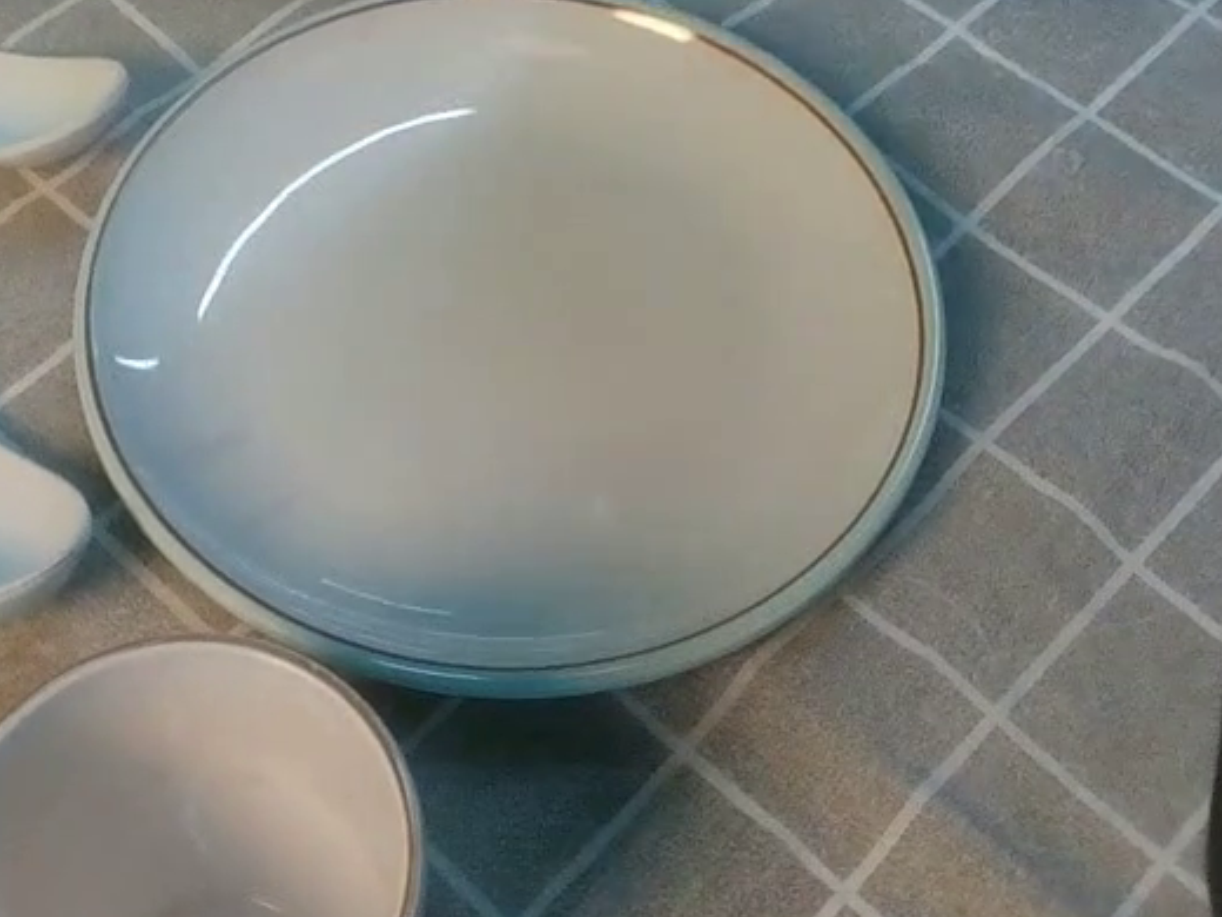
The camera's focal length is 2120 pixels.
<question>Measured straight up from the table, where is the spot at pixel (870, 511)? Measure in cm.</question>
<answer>1.6 cm</answer>
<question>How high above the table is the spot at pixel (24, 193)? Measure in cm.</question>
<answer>0.0 cm</answer>
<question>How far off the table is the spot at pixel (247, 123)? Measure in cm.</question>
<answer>1.5 cm</answer>
